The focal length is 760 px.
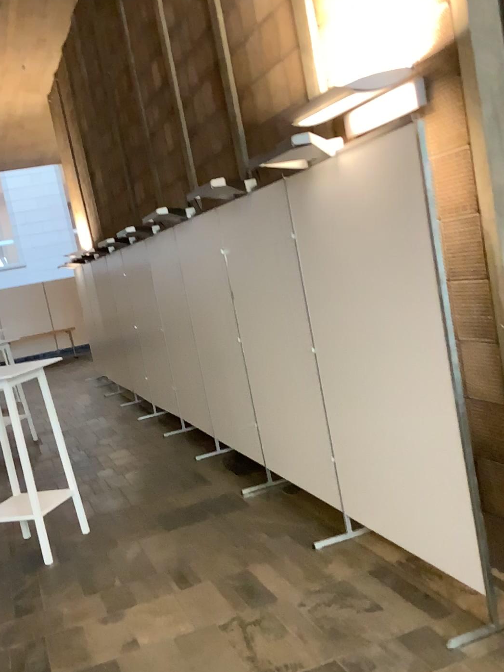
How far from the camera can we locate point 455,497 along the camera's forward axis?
9.73ft

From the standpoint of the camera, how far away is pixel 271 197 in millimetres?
4044

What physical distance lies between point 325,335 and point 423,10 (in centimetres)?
150

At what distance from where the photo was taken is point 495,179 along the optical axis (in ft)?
9.02

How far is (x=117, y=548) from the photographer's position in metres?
4.55

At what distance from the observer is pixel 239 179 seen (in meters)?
4.22

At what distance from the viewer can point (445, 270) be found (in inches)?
121

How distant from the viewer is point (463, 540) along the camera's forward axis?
2981mm

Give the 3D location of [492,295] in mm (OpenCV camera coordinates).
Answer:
(916, -155, 2928)

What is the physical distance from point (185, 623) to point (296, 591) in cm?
54

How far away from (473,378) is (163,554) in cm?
215

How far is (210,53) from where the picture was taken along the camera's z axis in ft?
16.5

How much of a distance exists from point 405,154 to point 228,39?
2.23 metres

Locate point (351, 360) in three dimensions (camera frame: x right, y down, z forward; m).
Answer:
(0.46, 0.11, 3.56)

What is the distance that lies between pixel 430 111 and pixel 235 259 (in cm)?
198

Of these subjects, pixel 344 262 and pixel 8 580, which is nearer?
pixel 344 262

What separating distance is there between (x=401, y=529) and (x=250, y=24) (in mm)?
2905

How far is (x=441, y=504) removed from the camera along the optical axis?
308 cm

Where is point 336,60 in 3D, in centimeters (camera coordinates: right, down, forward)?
(39, -126, 353)
